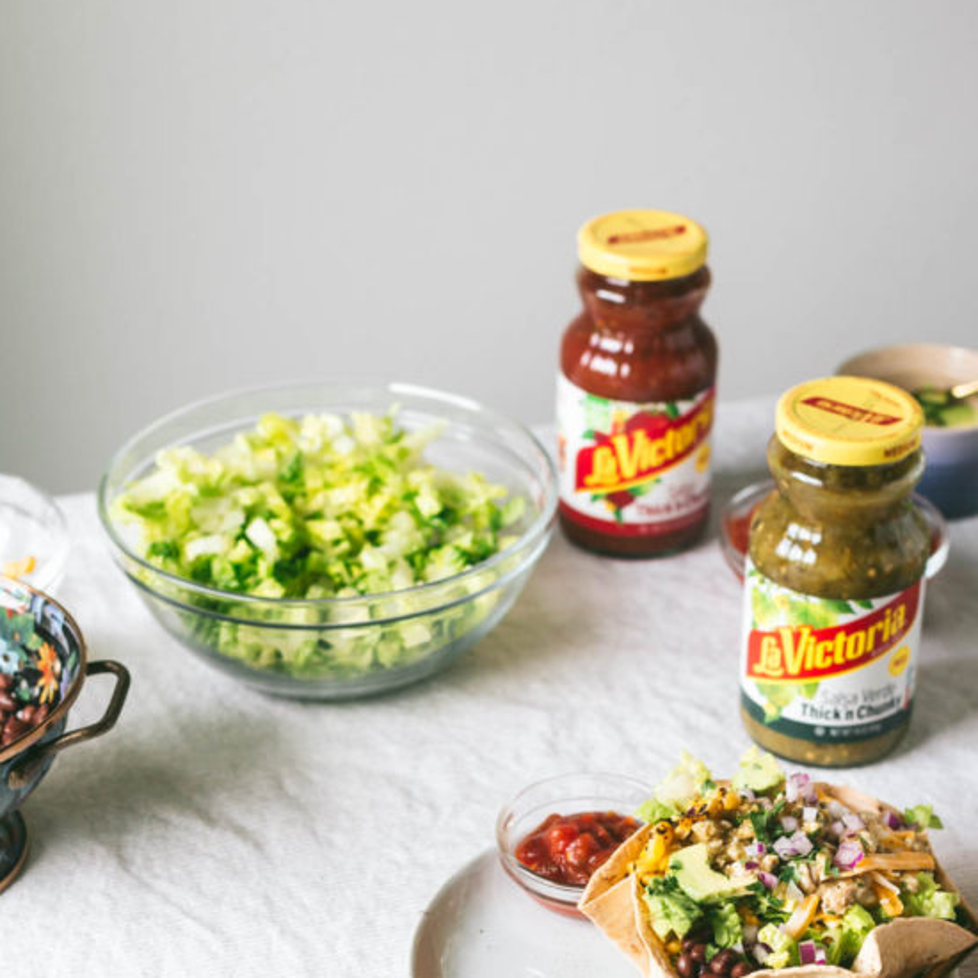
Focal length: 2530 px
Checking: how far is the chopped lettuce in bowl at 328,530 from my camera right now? 1.27 m
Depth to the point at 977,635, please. 1.32 m
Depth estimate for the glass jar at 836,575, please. 1.13 m
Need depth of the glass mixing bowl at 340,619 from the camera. 1.21 m
